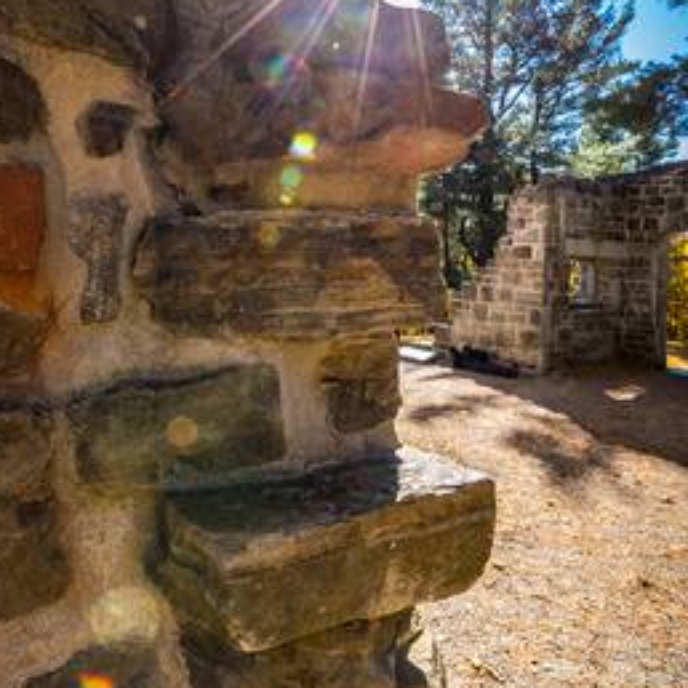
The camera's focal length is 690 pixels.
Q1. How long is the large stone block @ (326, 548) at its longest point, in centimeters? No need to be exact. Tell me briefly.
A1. Around 47 cm long.

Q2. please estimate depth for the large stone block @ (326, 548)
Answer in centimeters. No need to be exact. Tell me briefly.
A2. Roughly 94 cm.

